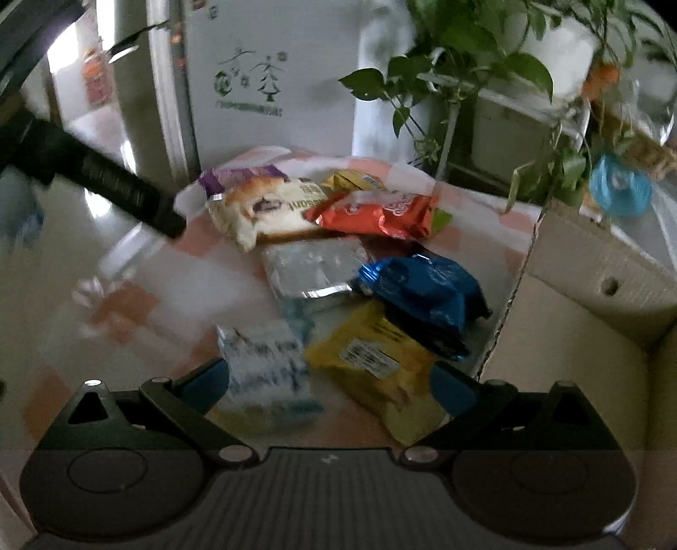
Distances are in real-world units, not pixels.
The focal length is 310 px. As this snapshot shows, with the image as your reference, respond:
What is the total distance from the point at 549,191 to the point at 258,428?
0.44m

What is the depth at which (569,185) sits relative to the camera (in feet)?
0.97

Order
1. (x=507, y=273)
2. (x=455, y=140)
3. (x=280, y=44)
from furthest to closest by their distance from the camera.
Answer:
1. (x=455, y=140)
2. (x=280, y=44)
3. (x=507, y=273)

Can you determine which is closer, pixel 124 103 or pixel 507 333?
pixel 507 333

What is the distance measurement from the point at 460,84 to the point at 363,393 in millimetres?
369

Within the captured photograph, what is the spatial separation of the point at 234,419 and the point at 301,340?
66 mm

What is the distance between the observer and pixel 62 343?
0.645 ft

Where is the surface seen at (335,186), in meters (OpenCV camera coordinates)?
(0.008, -0.123, 0.360)

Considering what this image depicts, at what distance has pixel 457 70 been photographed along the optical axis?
1.055 feet

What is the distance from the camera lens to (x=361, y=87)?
0.32 metres

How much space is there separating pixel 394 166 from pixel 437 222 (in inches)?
5.85

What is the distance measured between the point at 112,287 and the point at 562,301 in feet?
1.44

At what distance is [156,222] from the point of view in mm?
127

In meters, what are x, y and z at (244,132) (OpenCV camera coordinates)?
(-0.171, -0.322, 0.568)

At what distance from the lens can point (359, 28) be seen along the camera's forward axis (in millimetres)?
305

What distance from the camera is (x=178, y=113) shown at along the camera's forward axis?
671mm

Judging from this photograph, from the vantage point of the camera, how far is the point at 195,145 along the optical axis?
748 millimetres

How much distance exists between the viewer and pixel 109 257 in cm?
27.4

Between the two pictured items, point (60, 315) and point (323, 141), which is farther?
point (323, 141)

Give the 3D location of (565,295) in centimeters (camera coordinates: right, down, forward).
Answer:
(24.5, 0.5, 25.9)

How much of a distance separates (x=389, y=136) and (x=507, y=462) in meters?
0.54

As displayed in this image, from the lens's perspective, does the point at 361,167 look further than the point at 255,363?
Yes

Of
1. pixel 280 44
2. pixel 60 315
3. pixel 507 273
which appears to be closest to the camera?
pixel 60 315
